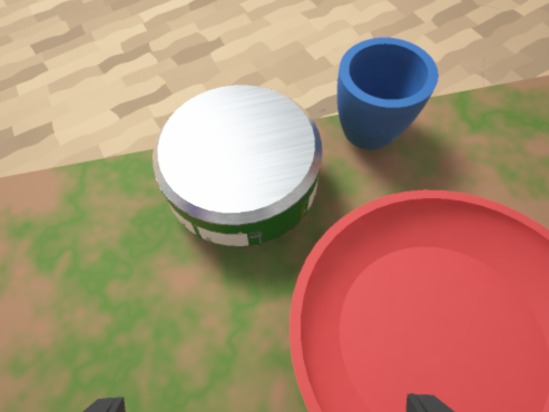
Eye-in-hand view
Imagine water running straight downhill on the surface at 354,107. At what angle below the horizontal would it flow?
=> 86°.
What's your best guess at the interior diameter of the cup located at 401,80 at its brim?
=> 3.9 centimeters.
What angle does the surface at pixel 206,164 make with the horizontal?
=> 0°.
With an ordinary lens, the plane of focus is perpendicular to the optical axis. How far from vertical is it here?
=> 61°.
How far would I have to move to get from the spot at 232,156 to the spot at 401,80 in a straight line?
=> 10.8 centimeters.
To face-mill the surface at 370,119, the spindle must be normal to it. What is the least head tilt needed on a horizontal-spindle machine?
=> 5°.
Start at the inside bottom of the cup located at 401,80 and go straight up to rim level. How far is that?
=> 3.9 centimeters.
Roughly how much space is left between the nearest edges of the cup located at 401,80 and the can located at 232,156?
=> 1.8 centimeters.
